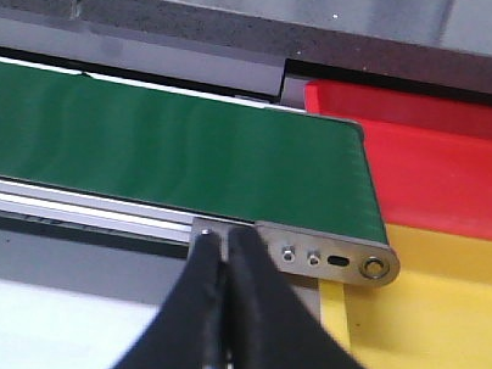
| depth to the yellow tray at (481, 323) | 38 cm |
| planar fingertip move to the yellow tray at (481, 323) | 16 cm to the right / 18 cm down |
